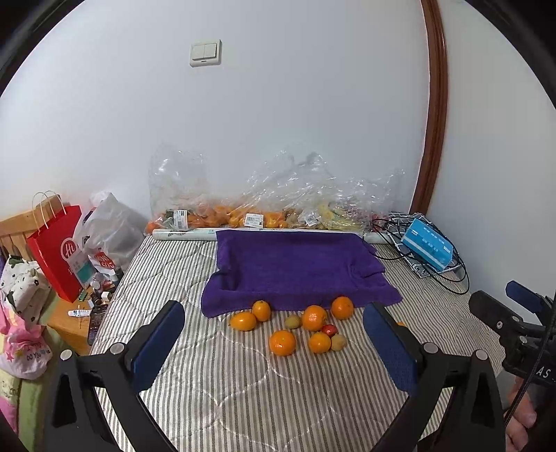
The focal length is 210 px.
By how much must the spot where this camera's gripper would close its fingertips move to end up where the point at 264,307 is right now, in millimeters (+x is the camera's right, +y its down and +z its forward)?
(-16, 74, 209)

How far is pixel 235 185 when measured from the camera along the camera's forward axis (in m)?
0.630

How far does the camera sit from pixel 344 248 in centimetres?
53.0

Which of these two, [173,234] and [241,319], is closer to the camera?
[241,319]

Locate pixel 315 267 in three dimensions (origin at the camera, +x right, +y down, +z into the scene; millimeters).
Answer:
(92, 59, 473)

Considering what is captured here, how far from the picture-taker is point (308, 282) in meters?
0.431

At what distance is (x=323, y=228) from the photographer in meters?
0.582

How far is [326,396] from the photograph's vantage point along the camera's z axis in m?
0.237

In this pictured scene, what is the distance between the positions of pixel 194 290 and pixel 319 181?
0.451 meters

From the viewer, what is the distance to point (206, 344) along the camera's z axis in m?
0.302

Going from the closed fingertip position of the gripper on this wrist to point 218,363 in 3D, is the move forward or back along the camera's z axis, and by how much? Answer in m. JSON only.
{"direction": "forward", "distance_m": 0.141}

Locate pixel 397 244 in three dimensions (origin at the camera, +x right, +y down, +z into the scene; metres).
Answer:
(0.347, 0.010, 0.533)

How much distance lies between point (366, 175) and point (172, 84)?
26.92 inches

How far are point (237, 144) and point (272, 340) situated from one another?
0.518 metres

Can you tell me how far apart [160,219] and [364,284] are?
518 mm

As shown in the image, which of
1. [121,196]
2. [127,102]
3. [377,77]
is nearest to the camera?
[127,102]

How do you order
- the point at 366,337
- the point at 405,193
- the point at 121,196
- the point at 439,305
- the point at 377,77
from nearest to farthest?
the point at 366,337 < the point at 439,305 < the point at 377,77 < the point at 121,196 < the point at 405,193

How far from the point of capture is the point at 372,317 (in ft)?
0.323

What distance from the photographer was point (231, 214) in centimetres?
61.4

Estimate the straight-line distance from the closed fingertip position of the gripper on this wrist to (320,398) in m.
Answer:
0.222

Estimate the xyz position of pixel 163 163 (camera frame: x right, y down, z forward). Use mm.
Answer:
(-241, -168, 399)

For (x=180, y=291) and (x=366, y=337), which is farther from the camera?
(x=180, y=291)

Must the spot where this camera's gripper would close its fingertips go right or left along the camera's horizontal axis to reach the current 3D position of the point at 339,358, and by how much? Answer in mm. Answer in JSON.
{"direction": "right", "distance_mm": 103}

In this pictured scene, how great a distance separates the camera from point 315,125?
559mm

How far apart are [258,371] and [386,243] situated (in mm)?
506

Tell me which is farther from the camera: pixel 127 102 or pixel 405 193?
pixel 405 193

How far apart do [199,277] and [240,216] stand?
23.4 cm
